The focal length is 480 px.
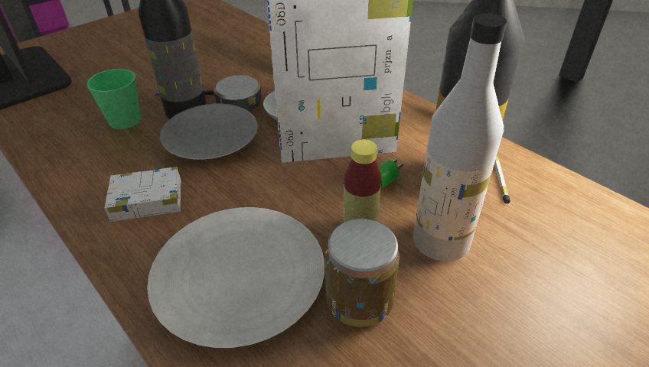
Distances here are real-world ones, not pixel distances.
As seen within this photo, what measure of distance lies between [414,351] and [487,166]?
8.47 inches

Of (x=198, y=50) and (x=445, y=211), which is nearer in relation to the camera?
(x=445, y=211)

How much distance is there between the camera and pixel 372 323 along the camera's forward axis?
54.0cm

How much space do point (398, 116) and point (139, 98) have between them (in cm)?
50.3

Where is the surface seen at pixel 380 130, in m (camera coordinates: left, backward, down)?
(-0.088, -0.755, -0.083)

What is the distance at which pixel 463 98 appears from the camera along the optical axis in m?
0.485

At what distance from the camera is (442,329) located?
544 millimetres

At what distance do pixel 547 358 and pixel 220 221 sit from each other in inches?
16.77

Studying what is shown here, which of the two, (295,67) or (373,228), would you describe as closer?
(373,228)

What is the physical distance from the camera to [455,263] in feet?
2.017

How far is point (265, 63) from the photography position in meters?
1.023

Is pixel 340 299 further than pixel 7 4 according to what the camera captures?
No

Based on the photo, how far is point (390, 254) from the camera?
0.494 meters

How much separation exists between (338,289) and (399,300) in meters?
0.101

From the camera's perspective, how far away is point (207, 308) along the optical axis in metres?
0.564

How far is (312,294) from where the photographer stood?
1.843 feet

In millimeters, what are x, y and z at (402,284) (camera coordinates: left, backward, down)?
(-96, -592, 123)
